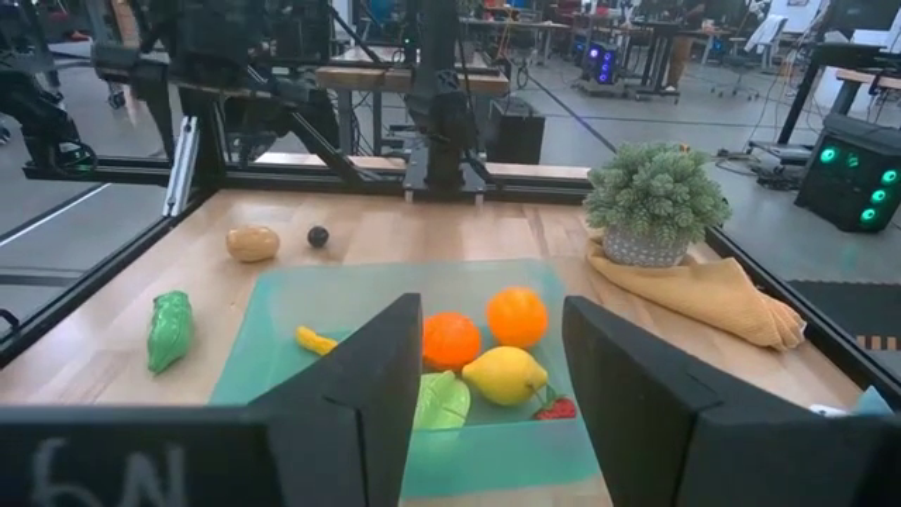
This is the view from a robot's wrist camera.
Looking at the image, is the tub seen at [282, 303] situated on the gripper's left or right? left
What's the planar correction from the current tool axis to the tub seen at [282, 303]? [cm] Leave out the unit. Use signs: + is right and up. (-15.5, -12.5)
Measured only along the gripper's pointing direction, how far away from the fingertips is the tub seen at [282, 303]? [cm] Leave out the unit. 25.5
